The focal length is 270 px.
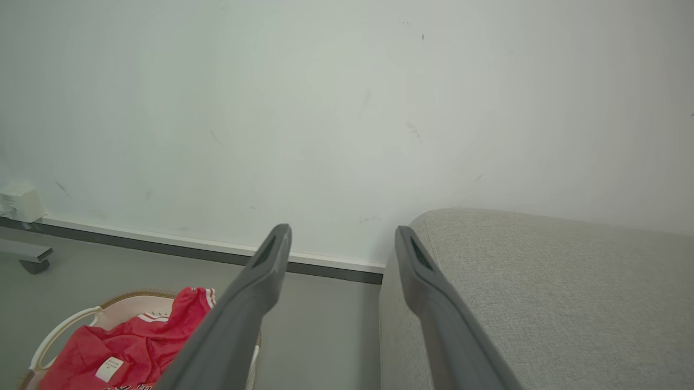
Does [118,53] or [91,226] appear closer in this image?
[118,53]

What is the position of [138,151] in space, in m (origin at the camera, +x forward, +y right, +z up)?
(0.620, -0.494, 0.152)

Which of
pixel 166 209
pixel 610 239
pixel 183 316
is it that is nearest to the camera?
pixel 610 239

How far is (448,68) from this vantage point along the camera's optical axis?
473 mm

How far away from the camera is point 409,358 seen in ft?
0.979

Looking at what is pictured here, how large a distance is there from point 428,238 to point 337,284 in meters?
0.399

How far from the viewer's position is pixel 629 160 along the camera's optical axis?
514mm

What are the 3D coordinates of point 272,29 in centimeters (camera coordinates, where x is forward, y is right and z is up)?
(46.9, -12.9, 33.7)

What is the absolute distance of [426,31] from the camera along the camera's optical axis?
44.8 cm

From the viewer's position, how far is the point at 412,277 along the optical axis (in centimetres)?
8.0

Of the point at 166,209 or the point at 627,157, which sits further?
the point at 166,209

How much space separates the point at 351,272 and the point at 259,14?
615 millimetres

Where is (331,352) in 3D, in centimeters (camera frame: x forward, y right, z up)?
(57.3, -2.9, -30.1)

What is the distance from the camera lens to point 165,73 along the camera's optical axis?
20.62 inches

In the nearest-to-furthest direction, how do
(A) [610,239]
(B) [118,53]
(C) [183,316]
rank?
(A) [610,239] < (C) [183,316] < (B) [118,53]

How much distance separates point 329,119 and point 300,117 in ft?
0.204

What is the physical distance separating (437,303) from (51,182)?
105.0cm

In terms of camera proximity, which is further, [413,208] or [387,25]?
[413,208]

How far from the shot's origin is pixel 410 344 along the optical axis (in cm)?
30.8

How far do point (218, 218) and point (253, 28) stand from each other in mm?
449

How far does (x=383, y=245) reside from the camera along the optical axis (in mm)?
690

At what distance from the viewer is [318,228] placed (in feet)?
2.245

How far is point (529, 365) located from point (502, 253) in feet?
0.499
